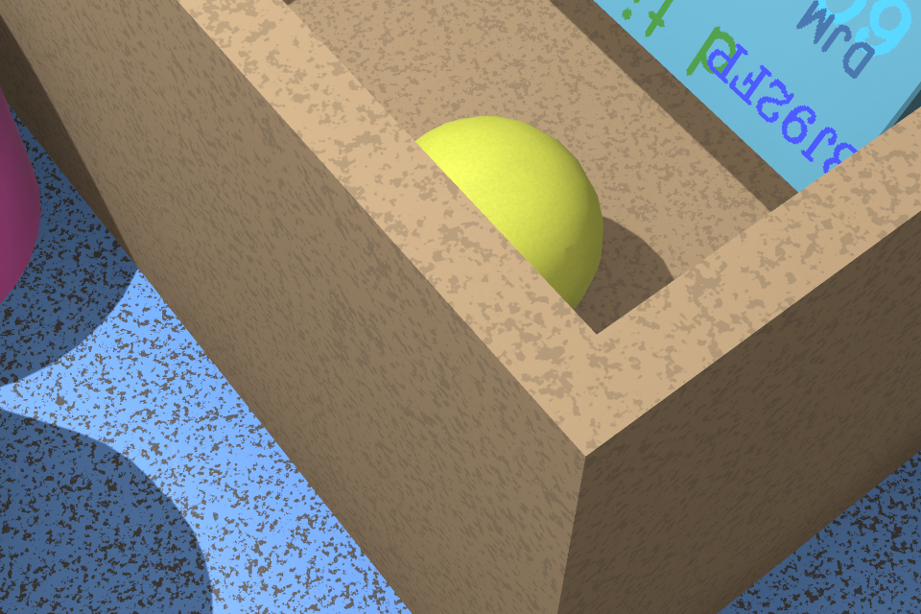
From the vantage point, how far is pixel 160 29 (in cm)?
27.4

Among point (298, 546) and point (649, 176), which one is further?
point (649, 176)

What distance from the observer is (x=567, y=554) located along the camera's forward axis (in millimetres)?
248

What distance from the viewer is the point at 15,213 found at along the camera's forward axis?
415mm

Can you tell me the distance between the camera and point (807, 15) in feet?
1.079

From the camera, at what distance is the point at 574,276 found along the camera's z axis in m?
0.379

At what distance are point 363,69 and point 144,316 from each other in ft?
0.327

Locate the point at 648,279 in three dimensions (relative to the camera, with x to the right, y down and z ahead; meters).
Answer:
(0.051, -0.007, 0.425)

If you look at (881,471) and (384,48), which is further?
(384,48)

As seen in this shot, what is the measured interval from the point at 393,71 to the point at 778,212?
0.789 feet

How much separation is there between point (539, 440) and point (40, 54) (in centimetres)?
20.2

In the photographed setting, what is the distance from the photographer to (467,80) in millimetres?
459

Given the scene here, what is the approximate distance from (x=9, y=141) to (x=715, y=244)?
190mm

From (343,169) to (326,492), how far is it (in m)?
0.161

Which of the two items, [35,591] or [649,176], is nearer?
[35,591]

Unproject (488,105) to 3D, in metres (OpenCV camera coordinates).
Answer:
(0.008, -0.059, 0.454)

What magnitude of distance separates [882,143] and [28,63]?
0.771 feet

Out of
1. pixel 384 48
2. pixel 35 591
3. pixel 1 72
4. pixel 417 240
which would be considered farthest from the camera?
pixel 384 48

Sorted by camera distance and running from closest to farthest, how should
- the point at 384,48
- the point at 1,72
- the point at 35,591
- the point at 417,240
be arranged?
1. the point at 417,240
2. the point at 35,591
3. the point at 1,72
4. the point at 384,48

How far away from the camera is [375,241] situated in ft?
0.787

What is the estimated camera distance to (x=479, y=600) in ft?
1.032

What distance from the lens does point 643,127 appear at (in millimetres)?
451

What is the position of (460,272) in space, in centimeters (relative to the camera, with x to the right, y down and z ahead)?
(0.0, -0.5, 23.0)
